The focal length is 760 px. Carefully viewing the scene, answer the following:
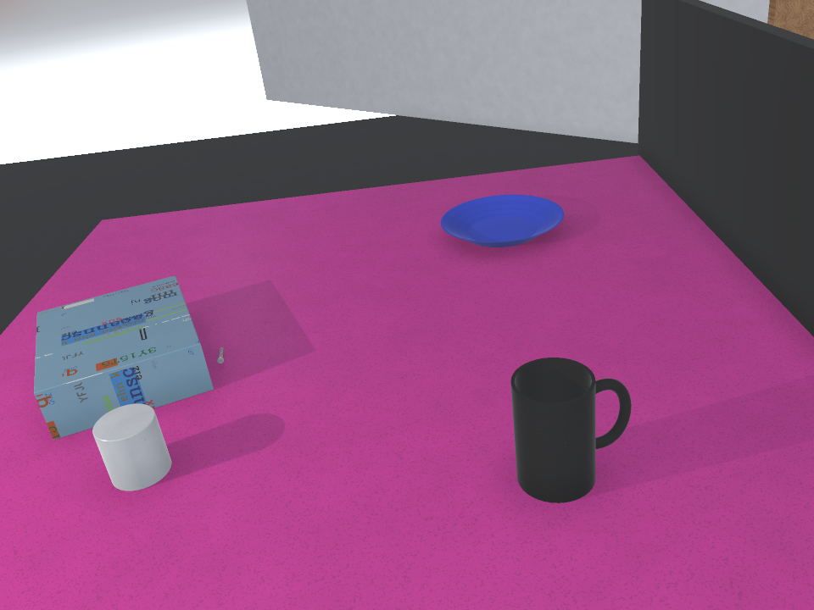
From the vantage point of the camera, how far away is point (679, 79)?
3.700 feet

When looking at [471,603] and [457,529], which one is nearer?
[471,603]

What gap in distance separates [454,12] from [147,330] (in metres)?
4.132

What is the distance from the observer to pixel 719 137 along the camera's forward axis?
3.294 feet

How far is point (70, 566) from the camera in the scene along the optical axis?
64.5 centimetres

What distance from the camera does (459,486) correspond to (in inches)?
26.55

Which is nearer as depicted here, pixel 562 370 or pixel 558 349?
pixel 562 370

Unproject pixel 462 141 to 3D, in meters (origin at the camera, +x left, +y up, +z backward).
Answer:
(-0.329, 0.973, -4.532)

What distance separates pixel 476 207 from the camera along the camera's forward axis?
1205 millimetres

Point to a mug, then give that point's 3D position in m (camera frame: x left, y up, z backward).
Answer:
(560, 427), at (-0.122, -0.097, -0.605)

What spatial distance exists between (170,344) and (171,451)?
126 mm

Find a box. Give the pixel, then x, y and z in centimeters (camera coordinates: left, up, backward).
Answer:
(116, 355), at (31.5, -5.5, -83.0)

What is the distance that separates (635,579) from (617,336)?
0.344 m

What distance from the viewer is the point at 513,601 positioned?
56.1 centimetres

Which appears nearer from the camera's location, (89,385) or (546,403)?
(546,403)

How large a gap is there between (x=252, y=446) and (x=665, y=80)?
0.859 meters

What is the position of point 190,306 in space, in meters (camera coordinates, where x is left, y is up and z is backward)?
(0.299, -0.002, -1.054)

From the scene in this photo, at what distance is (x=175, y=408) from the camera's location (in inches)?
32.92

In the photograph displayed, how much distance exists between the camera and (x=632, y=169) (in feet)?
4.333
